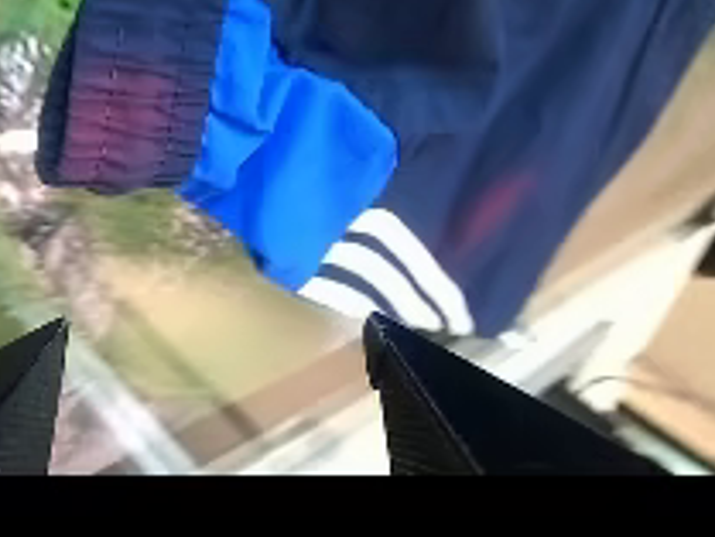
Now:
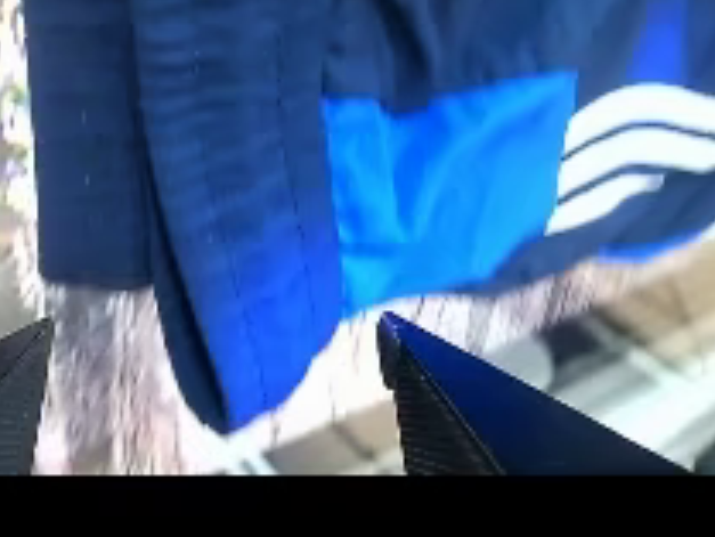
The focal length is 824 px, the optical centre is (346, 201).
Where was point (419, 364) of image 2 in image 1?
on the gripper
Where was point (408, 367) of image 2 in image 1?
on the gripper
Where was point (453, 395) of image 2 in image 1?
on the gripper
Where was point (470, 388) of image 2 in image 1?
on the gripper
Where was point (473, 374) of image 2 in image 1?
on the gripper
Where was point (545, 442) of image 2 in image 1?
on the gripper
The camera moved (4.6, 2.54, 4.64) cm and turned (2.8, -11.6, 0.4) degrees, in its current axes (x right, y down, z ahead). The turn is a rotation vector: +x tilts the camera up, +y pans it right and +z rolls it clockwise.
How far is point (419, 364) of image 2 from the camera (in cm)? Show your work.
Same point in image 1: it moves with the camera, so can't triangulate
Depth by eye ≈ 14.1 cm
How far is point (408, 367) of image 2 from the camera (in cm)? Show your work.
Same point in image 1: it moves with the camera, so can't triangulate
Depth by eye ≈ 14.7 cm
